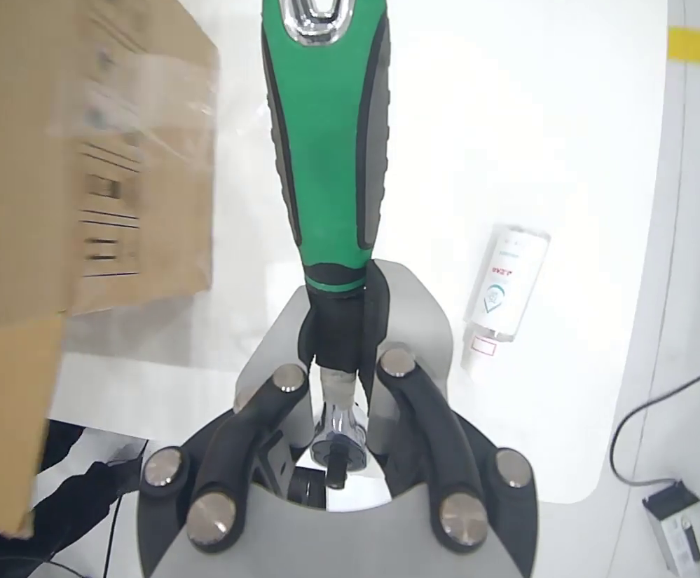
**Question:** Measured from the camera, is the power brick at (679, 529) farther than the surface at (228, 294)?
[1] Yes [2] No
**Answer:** 1

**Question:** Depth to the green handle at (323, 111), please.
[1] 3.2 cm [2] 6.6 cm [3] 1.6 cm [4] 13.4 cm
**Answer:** 2

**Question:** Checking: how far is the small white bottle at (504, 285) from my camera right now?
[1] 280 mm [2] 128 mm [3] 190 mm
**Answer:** 1

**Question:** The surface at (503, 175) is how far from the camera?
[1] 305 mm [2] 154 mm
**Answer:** 1

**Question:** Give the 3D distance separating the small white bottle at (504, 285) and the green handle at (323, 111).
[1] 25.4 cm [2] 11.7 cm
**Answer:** 1

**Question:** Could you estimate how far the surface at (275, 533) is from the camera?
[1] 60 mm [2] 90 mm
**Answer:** 1

